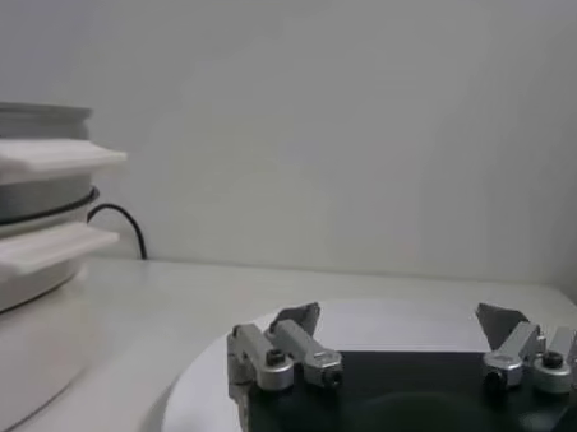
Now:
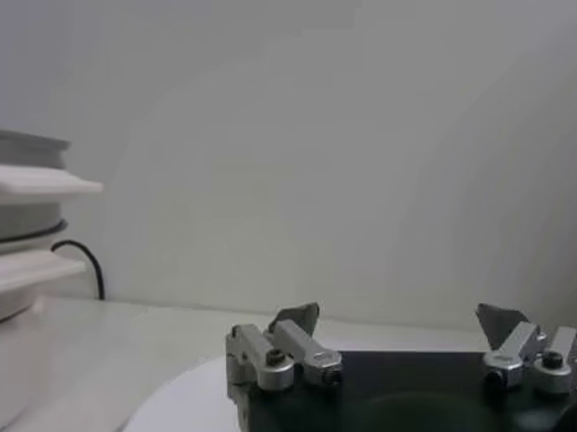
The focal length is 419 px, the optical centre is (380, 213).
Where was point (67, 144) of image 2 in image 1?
[89, 112]
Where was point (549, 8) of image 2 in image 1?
out of view
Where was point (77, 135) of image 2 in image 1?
[102, 97]
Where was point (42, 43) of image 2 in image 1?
[57, 0]
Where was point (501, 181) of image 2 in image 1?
[543, 127]
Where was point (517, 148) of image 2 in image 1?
[562, 89]
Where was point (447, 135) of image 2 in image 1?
[484, 78]
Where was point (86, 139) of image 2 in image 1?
[111, 100]
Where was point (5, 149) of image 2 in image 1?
[25, 122]
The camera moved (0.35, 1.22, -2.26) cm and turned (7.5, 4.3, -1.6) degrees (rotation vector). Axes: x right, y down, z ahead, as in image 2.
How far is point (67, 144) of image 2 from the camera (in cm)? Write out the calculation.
Same point in image 1: (89, 112)
Lens distortion: small
With the camera's turn undone = (89, 112) rotated by (-7.5, -4.3, 1.6) degrees = (50, 156)
Shift in x = 50 − 67 = -17 px
Pixels from centre = 50 − 380 = -330 px
Depth = (focal length × move right − pixels from centre × move ahead) / shift = (419 × 0.35 − (-330) × (-2.26)) / (-17) = (146.65 − 745.8) / (-17) = -599.15 / (-17) = 35.2 cm
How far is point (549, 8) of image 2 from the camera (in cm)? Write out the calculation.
Same point in image 1: out of view, so can't triangulate
Depth ≈ 63.0 cm
